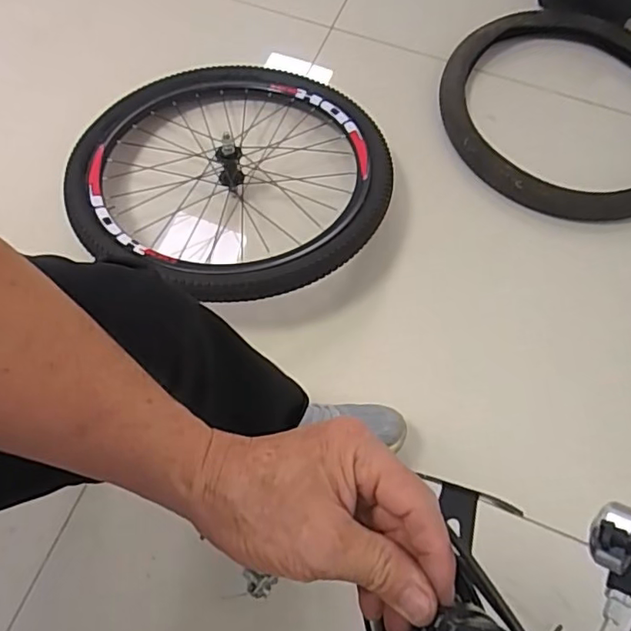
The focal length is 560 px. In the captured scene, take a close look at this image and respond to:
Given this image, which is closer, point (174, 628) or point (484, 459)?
point (174, 628)

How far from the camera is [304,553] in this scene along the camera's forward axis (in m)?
0.26

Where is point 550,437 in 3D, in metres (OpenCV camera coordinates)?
(0.361, 0.186, 0.896)

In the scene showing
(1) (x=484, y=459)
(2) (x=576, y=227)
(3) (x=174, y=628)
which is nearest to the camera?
(3) (x=174, y=628)

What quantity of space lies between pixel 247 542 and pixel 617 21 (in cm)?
127.3

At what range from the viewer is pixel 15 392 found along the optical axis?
251mm

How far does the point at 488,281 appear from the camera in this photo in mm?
945

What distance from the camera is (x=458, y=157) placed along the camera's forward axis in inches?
39.50

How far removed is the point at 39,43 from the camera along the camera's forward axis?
1.32 meters

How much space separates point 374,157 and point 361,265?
19.6 cm

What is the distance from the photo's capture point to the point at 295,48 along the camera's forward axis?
1242mm

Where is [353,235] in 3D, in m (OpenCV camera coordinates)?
(0.056, -0.121, 0.834)

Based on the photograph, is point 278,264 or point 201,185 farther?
point 201,185

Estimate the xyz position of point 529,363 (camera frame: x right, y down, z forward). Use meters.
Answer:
(0.343, 0.075, 0.926)

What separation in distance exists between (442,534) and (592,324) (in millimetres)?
784

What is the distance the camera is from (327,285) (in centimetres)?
91.3

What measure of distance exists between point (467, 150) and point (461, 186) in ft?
0.28

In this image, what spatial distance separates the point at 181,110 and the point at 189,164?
0.565ft

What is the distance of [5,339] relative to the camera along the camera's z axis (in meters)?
0.25

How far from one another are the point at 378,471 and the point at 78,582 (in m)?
0.65

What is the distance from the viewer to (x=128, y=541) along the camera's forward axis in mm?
765

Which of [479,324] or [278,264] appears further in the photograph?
[479,324]

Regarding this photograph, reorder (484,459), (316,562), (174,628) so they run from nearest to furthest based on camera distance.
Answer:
(316,562), (174,628), (484,459)
